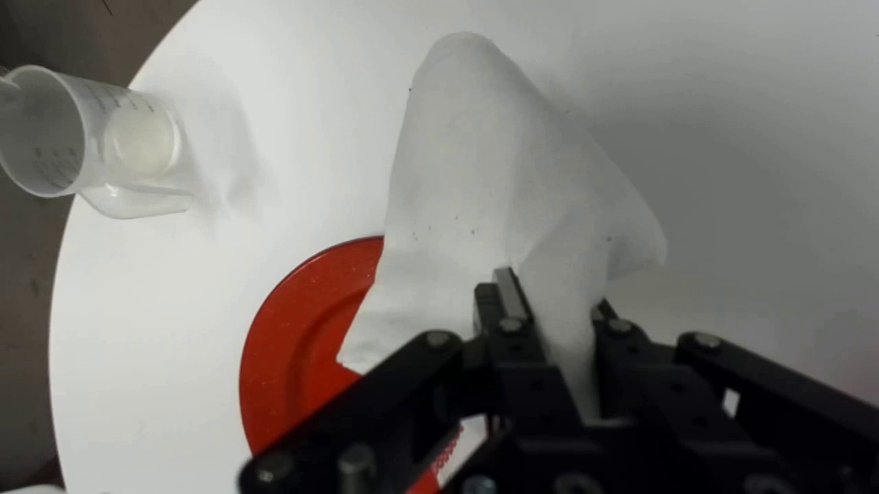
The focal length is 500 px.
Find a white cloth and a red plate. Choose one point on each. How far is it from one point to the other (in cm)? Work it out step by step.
White cloth: at (514, 196), depth ≈ 16.7 cm
Red plate: at (294, 376), depth ≈ 38.1 cm
Gap across the image ≈ 17.6 cm
Depth gap = 38.1 − 16.7 = 21.4 cm
Total distance = √(gap across the image² + depth gap²) = √(17.6² + 21.4²) = 27.7 cm
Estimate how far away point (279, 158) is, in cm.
37.7
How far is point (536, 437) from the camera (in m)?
0.08
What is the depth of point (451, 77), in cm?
18.5
